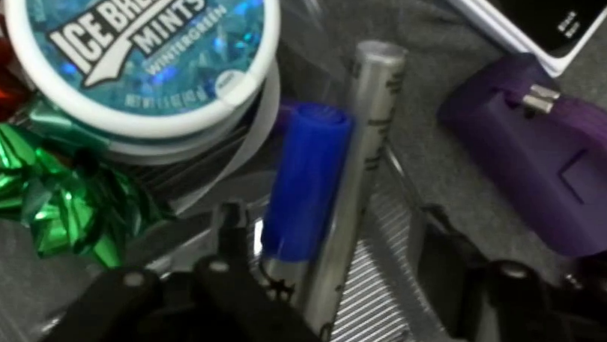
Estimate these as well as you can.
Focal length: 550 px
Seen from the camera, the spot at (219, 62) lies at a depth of 6.2 in.
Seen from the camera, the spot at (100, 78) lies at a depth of 5.8 in.
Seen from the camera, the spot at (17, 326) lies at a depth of 8.2 in.
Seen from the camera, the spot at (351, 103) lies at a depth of 6.3 in.
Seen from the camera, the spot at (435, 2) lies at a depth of 8.9 in.
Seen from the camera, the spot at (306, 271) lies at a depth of 6.8 in.
